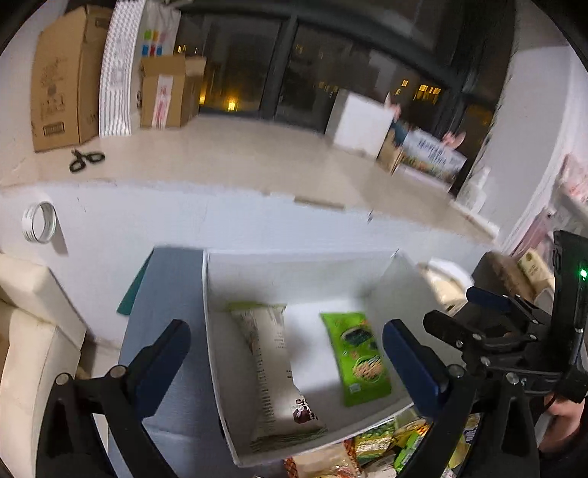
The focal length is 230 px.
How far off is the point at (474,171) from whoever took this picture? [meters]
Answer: Maybe 0.61 m.
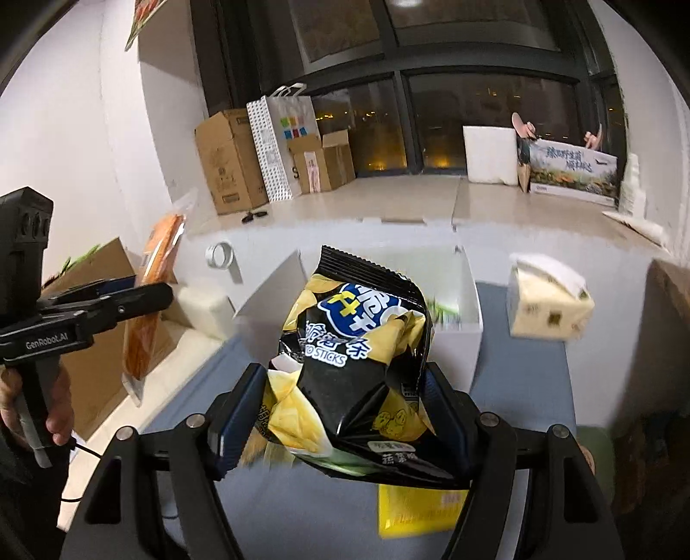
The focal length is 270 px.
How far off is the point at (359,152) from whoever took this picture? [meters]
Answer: Maybe 0.95 m.
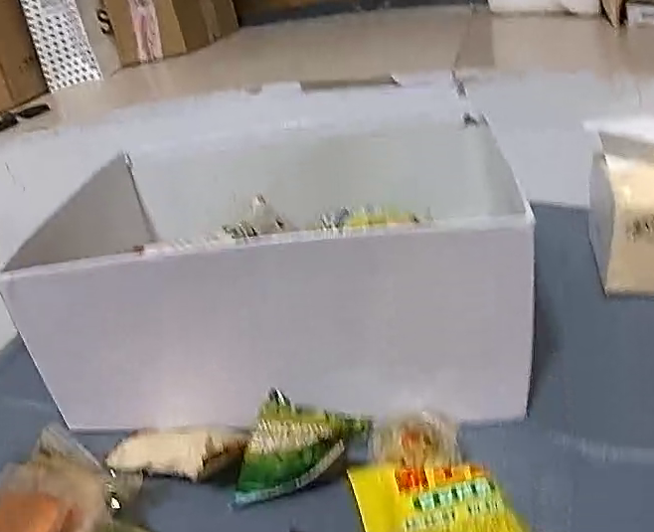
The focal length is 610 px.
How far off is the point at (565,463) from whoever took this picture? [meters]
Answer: Maybe 0.28 m.
